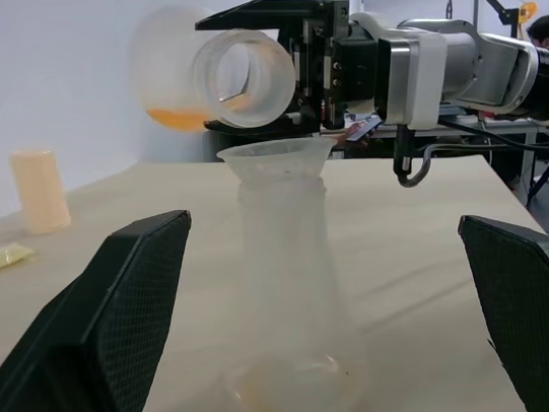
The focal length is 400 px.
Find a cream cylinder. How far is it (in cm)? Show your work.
Position in the image: (39, 184)
Edge pixels: (30, 151), (51, 232)
Apparent span = √((51 - 30)² + (232 - 151)²) = 84 px
Real span ≈ 10.7 cm
Depth = focal length · real span / apparent span = 400 · 10.7 / 84 = 51.0 cm
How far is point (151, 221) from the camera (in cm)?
8.8
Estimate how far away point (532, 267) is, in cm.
7.2
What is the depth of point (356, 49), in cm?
22.4
